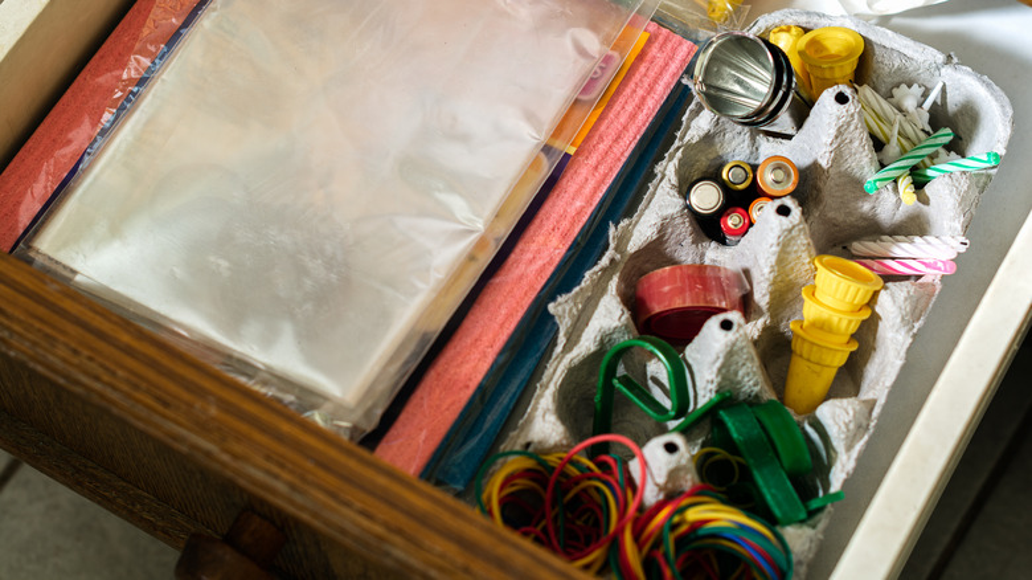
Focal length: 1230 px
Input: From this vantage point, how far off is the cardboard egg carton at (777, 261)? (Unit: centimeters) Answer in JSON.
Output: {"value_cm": 51.7}
